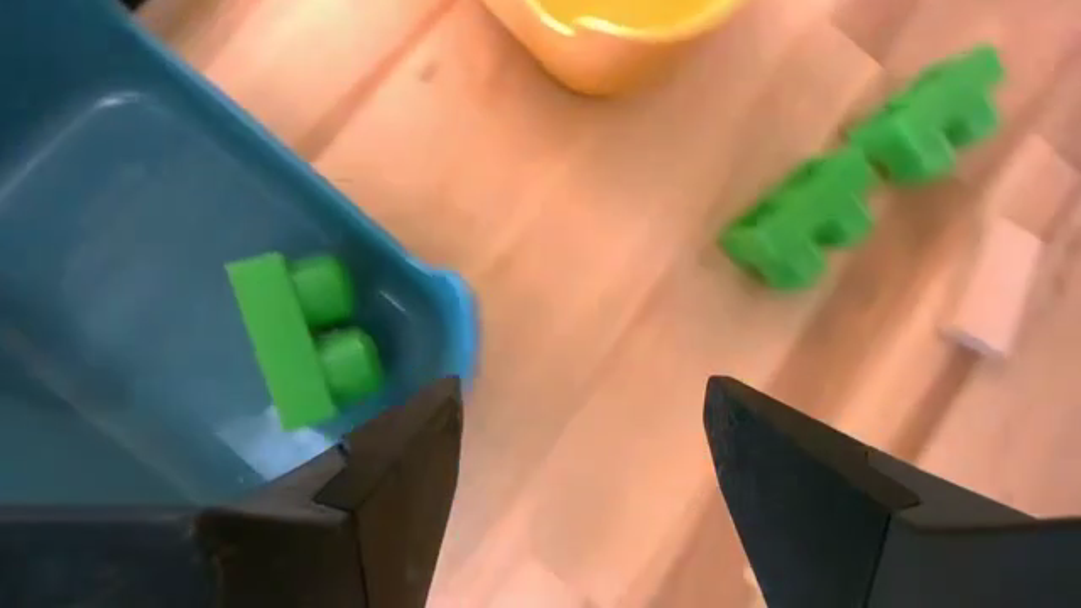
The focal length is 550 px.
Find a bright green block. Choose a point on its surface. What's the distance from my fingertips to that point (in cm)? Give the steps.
Where the fingertips would meet: at (595, 405), depth: about 11.0 cm
Bright green block: at (939, 117), depth: about 24.4 cm
Forward = object depth - fingertip depth = 24.4 - 11.0 = 13.4 cm
Right of the fingertips: about 16.8 cm
Down from the fingertips: about -10.6 cm
Straight-line distance = sqrt(forward^2 + right^2 + down^2) = sqrt(13.4^2 + 16.8^2 + (-10.6)^2) = 24.0 cm
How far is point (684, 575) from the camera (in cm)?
24.7
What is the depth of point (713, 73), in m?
0.264
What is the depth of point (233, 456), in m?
0.221
